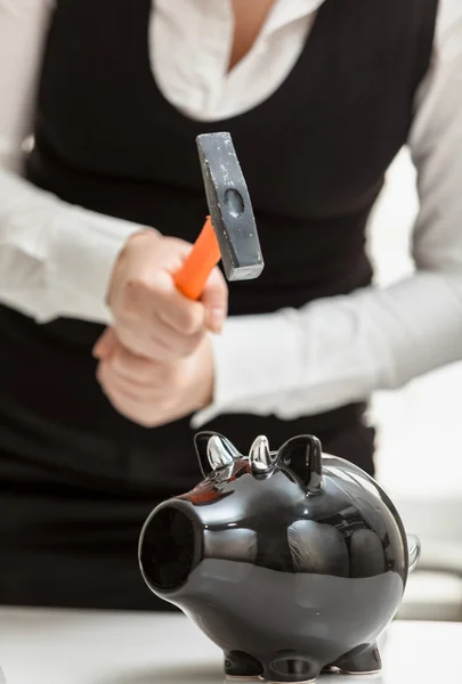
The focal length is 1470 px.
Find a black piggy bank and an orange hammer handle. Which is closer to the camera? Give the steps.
Black piggy bank: pixel (281, 560), depth ≈ 94.0 cm
Orange hammer handle: pixel (199, 263), depth ≈ 107.2 cm
Depths: 94.0 < 107.2
Answer: black piggy bank
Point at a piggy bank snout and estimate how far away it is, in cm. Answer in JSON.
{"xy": [169, 547], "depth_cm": 94.1}
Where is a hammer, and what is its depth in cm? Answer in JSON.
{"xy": [223, 221], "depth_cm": 90.4}
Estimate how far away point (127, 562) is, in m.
1.340
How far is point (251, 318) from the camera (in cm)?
142.6
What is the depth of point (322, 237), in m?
1.458
